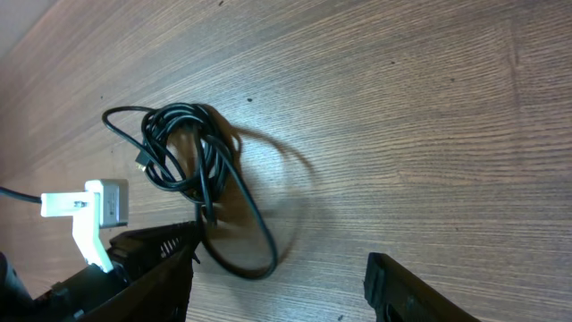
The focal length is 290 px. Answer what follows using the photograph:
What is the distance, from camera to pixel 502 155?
0.186 metres

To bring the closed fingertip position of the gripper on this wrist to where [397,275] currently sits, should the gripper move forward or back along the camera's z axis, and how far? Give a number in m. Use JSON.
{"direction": "back", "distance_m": 0.018}

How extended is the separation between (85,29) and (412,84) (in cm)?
50.1

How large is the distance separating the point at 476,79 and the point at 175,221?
342mm

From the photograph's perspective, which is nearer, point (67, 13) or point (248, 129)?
point (248, 129)

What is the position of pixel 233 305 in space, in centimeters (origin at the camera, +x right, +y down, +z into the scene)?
(-5.5, 16.1, 32.0)

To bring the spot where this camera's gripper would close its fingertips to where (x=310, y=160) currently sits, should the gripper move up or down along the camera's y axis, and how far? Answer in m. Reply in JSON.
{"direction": "up", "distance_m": 0.035}

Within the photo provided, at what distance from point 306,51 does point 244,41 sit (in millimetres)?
73

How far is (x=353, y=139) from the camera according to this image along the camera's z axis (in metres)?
0.238

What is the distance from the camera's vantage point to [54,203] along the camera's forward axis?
238 millimetres

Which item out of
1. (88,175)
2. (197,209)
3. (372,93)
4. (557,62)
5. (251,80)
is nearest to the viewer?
(557,62)

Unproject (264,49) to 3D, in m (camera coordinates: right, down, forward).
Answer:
(-0.017, -0.107, 0.279)

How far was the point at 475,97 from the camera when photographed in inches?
7.57

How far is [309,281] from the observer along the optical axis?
0.878 feet

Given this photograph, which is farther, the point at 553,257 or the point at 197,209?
the point at 197,209

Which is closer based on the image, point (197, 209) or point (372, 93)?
point (372, 93)

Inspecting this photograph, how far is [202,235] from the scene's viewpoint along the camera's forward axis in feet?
1.105

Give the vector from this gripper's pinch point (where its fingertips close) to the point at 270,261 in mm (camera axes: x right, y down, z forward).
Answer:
(-12, 66, 195)

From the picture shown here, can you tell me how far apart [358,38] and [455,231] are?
0.162 metres

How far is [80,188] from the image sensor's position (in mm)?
495

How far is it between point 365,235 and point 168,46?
1.024 ft

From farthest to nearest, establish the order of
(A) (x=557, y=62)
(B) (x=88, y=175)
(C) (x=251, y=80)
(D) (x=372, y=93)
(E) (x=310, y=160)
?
(B) (x=88, y=175)
(C) (x=251, y=80)
(E) (x=310, y=160)
(D) (x=372, y=93)
(A) (x=557, y=62)

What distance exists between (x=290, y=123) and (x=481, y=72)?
0.150 m

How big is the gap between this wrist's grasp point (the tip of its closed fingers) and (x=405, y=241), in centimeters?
16.0

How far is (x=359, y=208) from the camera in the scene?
0.238 m

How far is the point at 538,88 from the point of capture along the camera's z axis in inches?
6.88

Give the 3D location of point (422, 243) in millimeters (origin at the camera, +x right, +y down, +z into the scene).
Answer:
(104, 62, 215)
